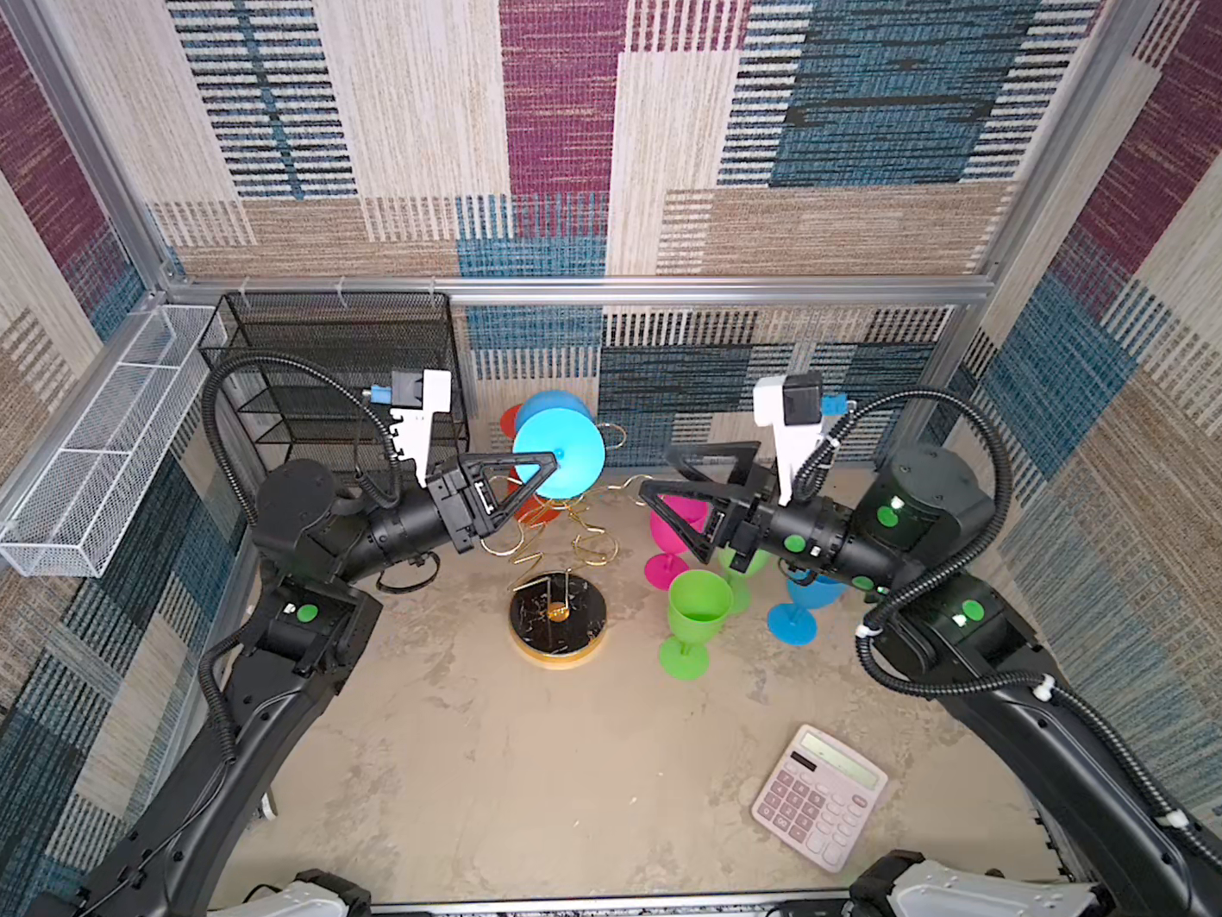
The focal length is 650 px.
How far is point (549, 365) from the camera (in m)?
1.096
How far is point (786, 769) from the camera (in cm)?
85.5
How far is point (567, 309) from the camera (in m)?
1.017
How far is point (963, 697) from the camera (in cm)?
45.4
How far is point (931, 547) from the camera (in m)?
0.438
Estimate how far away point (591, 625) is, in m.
0.995
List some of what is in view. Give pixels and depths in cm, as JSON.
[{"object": "pink calculator", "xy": [817, 777], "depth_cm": 84.5}]
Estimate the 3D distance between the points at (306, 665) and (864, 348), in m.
1.003
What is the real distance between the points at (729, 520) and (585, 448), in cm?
13.2
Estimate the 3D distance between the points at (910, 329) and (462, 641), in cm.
86.6
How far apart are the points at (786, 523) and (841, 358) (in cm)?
72.2
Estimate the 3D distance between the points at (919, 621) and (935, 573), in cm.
4.0
